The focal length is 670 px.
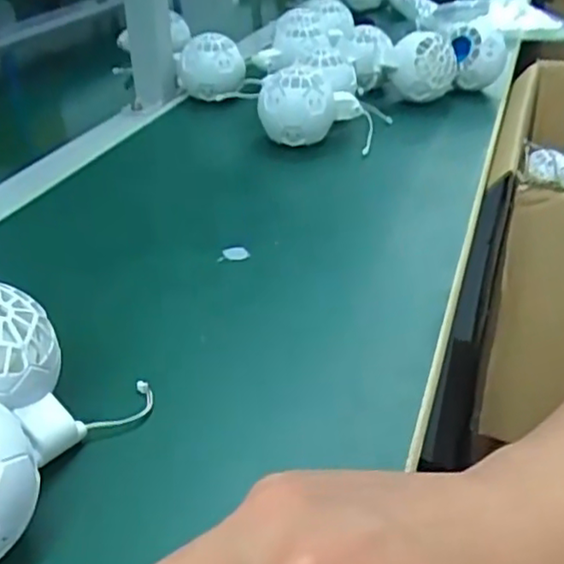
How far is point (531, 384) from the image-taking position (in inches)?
20.78

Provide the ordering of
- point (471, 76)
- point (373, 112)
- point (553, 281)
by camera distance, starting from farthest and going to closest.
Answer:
point (471, 76) > point (373, 112) > point (553, 281)

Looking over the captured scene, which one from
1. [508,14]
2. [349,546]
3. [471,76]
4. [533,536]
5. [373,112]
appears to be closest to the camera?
[349,546]

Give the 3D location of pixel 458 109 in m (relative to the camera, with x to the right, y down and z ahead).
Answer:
(0.172, -0.168, 0.657)

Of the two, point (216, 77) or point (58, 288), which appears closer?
point (58, 288)

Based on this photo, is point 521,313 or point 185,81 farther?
point 185,81

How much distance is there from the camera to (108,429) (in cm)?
28.8

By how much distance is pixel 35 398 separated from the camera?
27.2 cm

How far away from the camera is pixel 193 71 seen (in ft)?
2.077

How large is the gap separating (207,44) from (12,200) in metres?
0.230

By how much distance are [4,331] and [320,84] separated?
364mm

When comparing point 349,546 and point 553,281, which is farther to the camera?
point 553,281

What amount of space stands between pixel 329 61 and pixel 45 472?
452 mm

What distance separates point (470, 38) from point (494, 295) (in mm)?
263

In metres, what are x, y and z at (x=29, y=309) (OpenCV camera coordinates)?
(-0.105, 0.012, 0.275)

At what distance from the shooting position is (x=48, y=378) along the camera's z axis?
27.5 centimetres

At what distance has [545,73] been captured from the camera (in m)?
0.801

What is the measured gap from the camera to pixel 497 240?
1.804 feet

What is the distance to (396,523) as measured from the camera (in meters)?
0.168

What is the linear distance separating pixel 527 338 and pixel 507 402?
0.058 metres

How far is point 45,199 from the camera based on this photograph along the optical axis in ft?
1.705

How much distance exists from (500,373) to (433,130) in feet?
0.749

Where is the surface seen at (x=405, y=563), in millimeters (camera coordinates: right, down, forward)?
(29, 66, 155)
